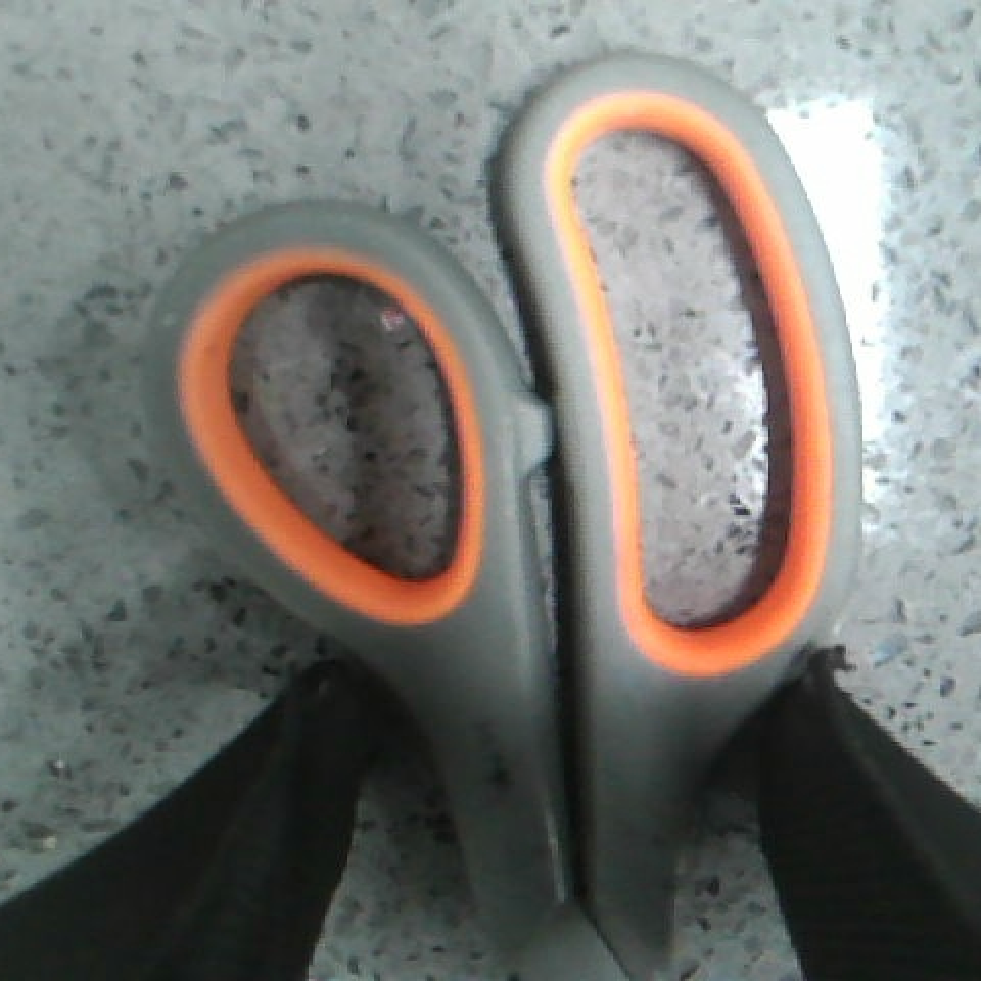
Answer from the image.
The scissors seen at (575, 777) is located 0.005 m from the end effector's fingertips.
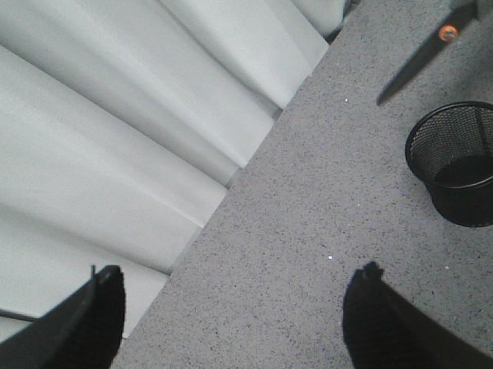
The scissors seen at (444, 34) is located 0.263 m from the end effector's fingertips.
